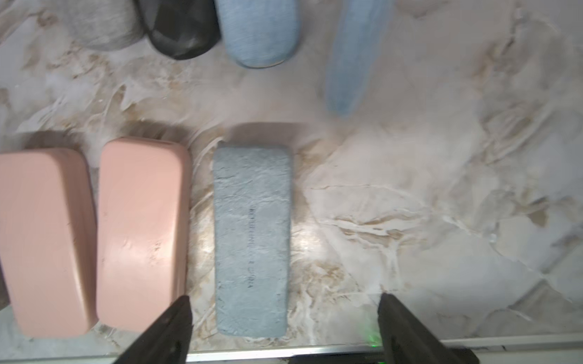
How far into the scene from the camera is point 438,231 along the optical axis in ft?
0.77

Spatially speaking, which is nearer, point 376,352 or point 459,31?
point 459,31

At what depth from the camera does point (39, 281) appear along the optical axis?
20.7 cm

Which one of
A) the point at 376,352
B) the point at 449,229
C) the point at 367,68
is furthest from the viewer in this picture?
the point at 376,352

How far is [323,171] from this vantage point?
22.4 cm

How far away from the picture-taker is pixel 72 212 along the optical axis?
0.20m

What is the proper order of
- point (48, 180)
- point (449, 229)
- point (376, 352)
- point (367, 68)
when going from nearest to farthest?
point (367, 68) < point (48, 180) < point (449, 229) < point (376, 352)

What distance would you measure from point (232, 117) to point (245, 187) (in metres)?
0.07

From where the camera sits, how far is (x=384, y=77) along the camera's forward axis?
8.21 inches

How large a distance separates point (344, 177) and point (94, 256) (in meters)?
0.25

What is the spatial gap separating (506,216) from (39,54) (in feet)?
1.49

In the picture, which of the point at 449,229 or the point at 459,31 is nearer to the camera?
the point at 459,31

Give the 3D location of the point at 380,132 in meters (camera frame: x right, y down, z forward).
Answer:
(0.082, -0.043, 0.217)

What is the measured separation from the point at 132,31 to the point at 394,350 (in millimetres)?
240

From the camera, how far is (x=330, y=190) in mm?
227

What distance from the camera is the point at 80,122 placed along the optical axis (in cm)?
21.2

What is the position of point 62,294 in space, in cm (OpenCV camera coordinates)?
(-20.5, 9.4, 21.0)

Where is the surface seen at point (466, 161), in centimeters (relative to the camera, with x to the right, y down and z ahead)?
(16.3, -1.8, 22.3)

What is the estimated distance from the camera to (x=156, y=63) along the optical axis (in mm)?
203

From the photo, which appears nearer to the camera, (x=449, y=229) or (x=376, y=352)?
(x=449, y=229)

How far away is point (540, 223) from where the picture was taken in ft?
0.77

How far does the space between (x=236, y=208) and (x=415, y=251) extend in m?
0.18

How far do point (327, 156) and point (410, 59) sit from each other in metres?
0.11
